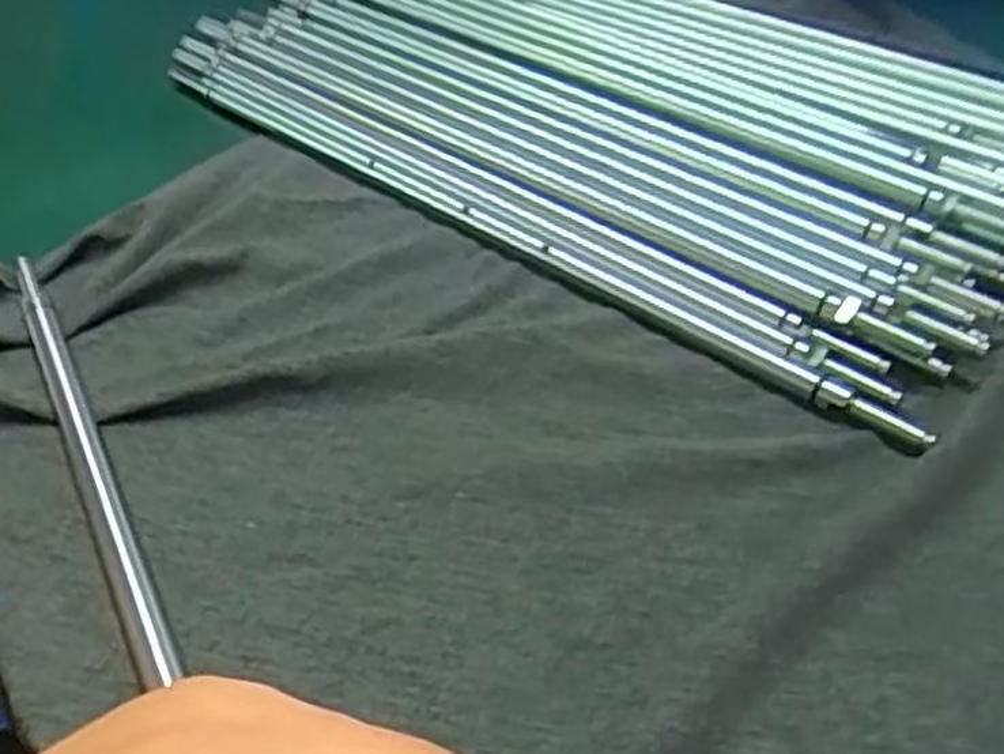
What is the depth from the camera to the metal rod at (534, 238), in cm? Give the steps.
Opposite edges: (178, 75), (919, 446)
Actual size across the line of sight: about 23.8 cm
Apparent size = sqrt((919 - 178)^2 + (446 - 75)^2) = 829 px
Focal length: about 950 px
Distance from the camera = focal length * actual size / apparent size = 950 * 23.8 / 829 = 27.3 cm
